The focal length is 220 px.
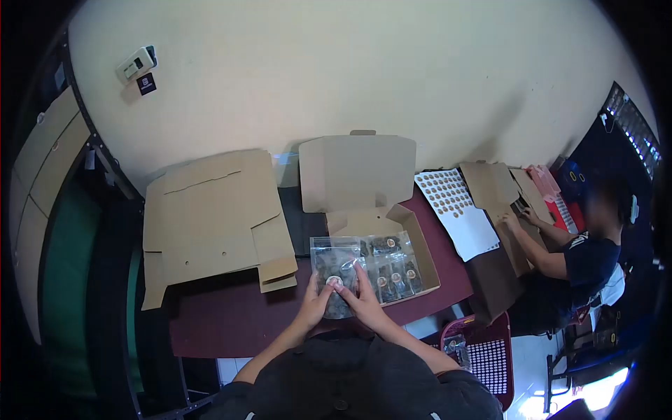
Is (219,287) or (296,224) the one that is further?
(296,224)

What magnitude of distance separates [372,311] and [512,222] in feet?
2.819

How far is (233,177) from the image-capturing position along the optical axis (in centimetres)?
61.2

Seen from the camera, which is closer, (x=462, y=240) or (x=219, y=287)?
(x=219, y=287)

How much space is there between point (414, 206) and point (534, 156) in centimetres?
152.5

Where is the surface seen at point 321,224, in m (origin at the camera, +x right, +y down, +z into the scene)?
(-0.069, 0.041, 0.799)

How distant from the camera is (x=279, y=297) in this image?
0.635 meters

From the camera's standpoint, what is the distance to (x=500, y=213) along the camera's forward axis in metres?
1.012

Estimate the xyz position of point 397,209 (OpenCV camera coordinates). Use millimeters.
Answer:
(228, -15, 824)

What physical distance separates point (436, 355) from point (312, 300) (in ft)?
0.944

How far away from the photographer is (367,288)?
0.407 meters

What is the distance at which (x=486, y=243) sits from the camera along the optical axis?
2.760 ft

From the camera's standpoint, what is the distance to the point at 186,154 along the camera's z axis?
593mm

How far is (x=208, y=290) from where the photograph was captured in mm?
567

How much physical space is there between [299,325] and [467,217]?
0.901 metres

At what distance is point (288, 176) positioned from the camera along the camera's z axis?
0.819m

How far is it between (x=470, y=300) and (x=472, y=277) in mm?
107

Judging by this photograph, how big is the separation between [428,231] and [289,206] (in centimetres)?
56.6

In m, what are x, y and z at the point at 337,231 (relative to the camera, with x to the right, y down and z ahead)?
(-0.008, 0.068, 0.789)

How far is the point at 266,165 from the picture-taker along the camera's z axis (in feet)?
2.119
